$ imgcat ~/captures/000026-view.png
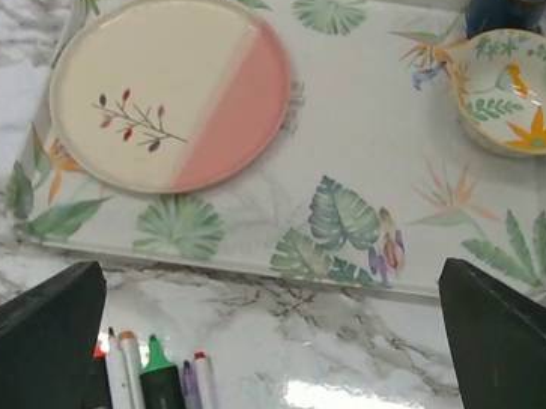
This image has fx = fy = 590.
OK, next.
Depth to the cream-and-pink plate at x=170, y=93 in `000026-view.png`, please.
20.4 inches
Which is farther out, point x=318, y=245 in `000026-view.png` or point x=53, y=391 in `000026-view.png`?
point x=318, y=245 in `000026-view.png`
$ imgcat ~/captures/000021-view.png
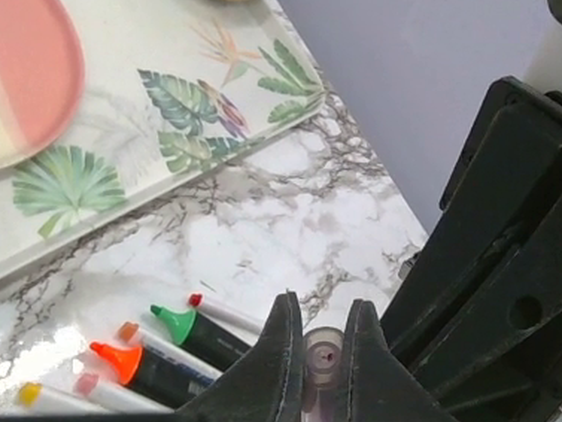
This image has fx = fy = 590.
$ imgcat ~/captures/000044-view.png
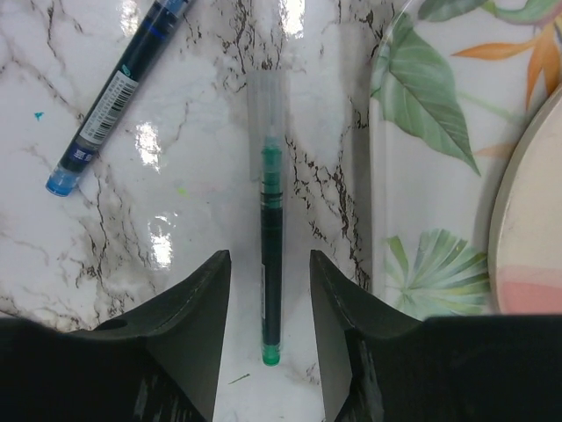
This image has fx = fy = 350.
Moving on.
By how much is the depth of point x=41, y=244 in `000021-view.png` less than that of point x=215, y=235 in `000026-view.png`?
4.7 inches
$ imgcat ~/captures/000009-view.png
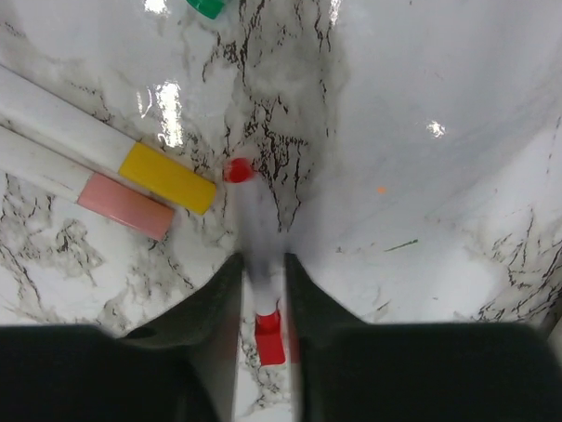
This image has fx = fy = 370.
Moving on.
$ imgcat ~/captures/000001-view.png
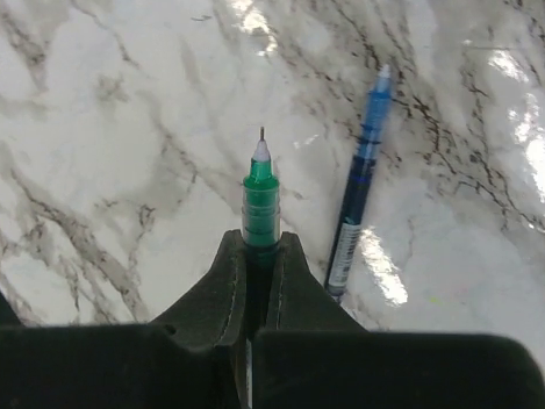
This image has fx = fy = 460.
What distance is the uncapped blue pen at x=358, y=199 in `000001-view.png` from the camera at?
7.0 inches
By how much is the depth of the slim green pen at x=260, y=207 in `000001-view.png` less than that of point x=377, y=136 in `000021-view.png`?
22.7 inches
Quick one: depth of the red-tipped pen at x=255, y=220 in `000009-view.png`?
5.5 inches
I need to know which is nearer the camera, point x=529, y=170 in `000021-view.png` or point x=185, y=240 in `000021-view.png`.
point x=529, y=170 in `000021-view.png`
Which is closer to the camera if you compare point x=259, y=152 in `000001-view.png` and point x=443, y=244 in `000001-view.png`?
point x=259, y=152 in `000001-view.png`
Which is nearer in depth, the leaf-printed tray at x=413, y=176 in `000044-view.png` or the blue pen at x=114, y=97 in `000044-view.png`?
the blue pen
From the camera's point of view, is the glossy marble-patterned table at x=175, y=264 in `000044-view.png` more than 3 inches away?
yes
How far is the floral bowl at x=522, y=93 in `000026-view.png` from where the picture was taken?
20.3 inches
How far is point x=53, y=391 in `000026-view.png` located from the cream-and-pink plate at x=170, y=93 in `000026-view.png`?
16.7 inches
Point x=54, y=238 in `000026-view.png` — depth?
18.8 inches
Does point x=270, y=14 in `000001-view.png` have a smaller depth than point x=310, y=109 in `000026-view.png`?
yes
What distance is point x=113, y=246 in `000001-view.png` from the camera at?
9.3 inches
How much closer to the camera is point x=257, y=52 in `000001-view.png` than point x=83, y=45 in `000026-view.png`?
14.3 inches
